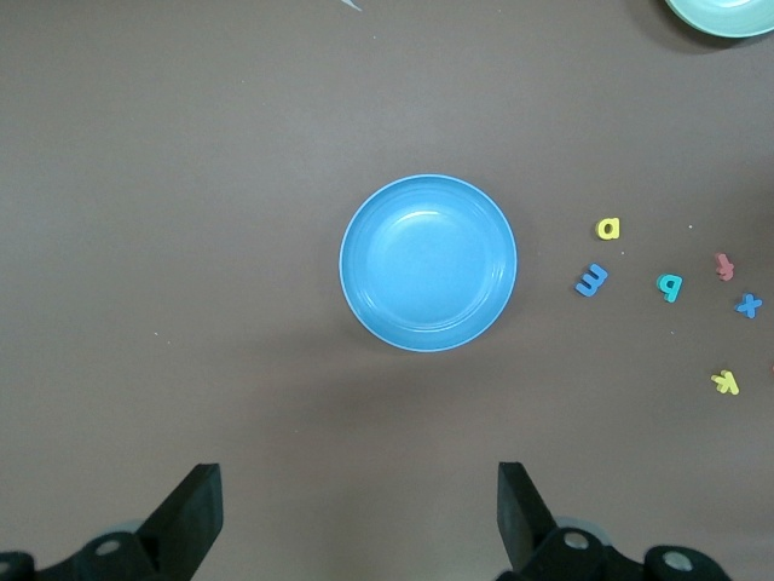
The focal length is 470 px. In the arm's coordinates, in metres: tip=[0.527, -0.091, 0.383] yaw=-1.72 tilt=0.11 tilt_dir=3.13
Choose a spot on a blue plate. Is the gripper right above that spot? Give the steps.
Blue plate: pixel (428, 247)
Spot straight below the gripper: (376, 285)
Error right in the image ≈ 0.060 m
Error up in the image ≈ 0.042 m
Image right, in the arm's axes = (cos(yaw), sin(yaw)) = (cos(-1.72), sin(-1.72)) = (-0.149, -0.989)
Image up, in the arm's axes = (-sin(yaw), cos(yaw)) = (0.989, -0.149)
Move = error right · image right + error up · image up = 0.060 · (-0.149, -0.989) + 0.042 · (0.989, -0.149) = (0.033, -0.066) m
Goal = tip + move = (0.527, -0.091) + (0.033, -0.066) = (0.560, -0.157) m
Distance to move = √(0.033² + (-0.066)²) = 0.074 m
Lined up (within 0.02 m)? 0.074 ≥ 0.02, so no
